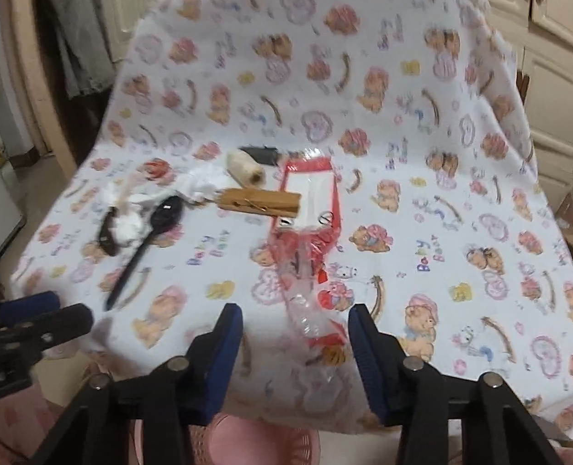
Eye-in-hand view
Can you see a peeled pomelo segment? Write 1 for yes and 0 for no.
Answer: 0
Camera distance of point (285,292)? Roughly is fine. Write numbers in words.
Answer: seventeen centimetres
